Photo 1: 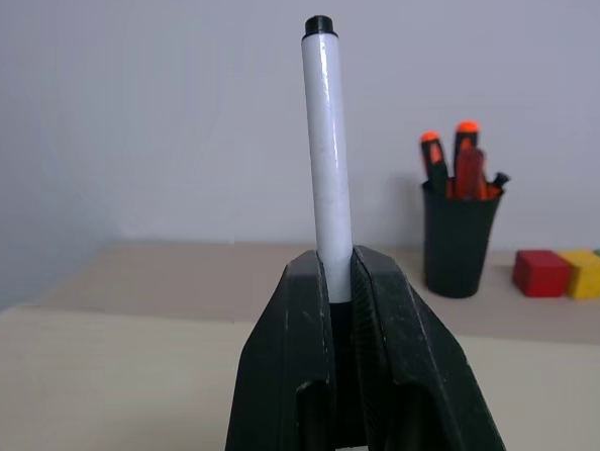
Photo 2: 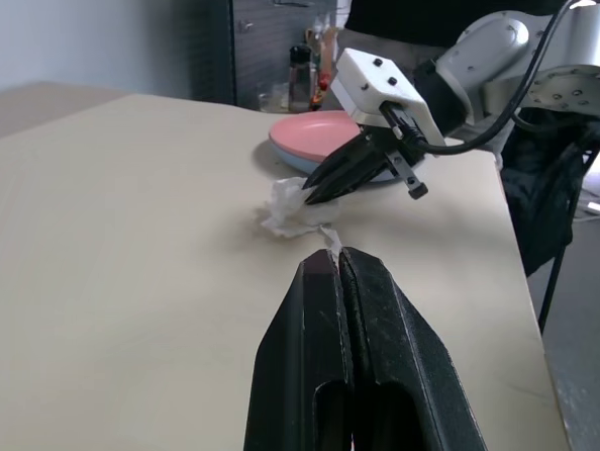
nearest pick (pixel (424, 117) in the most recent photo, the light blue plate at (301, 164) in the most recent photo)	Pixel (424, 117) in the most recent photo
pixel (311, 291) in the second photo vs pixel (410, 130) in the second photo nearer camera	Pixel (311, 291) in the second photo
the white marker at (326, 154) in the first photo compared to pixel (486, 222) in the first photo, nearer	The white marker at (326, 154) in the first photo
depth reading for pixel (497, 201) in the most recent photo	40.6 centimeters
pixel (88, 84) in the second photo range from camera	83.4 centimeters
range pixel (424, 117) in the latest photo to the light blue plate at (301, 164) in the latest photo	17.1 centimeters
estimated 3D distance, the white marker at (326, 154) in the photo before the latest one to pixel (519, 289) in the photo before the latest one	44.1 centimeters
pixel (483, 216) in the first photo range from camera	41.1 centimeters
